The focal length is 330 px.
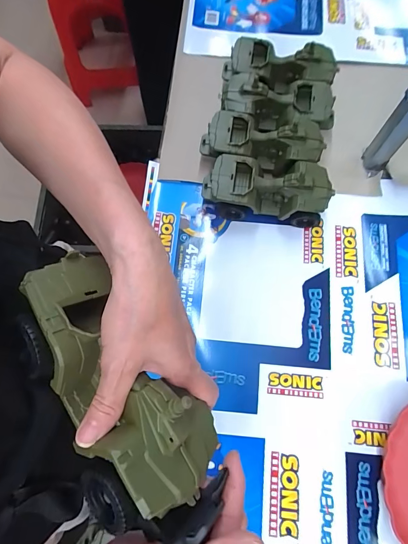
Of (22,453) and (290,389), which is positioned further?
(290,389)

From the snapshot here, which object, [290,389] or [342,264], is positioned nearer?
[290,389]

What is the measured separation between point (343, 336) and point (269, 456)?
197 millimetres

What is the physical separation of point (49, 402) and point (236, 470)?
0.493 ft

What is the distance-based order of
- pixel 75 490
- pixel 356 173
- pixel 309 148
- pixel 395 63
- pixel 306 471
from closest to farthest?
pixel 75 490, pixel 306 471, pixel 309 148, pixel 356 173, pixel 395 63

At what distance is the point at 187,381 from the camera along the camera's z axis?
229mm

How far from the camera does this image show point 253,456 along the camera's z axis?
1.469ft

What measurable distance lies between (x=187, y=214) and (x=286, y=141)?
19.0 centimetres

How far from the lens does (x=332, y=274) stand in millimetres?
510

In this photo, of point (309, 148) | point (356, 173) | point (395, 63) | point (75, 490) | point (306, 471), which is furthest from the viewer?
point (395, 63)

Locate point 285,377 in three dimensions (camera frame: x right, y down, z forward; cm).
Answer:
(11.6, 15.0, 46.8)

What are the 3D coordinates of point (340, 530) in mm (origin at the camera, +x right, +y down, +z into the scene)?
(171, 324, 414)

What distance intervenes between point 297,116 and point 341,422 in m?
0.47

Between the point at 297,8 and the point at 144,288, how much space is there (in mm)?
779

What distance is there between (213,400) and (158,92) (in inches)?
52.51

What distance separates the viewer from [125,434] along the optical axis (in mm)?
206

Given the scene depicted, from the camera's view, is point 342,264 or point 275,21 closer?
point 342,264

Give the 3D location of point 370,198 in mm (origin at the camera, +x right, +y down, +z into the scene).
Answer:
(279, -123, 551)

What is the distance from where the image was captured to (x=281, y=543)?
41.2 cm

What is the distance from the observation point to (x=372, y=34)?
641mm

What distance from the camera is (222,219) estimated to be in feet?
1.76

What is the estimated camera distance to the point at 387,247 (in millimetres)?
522

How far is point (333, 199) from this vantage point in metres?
0.54
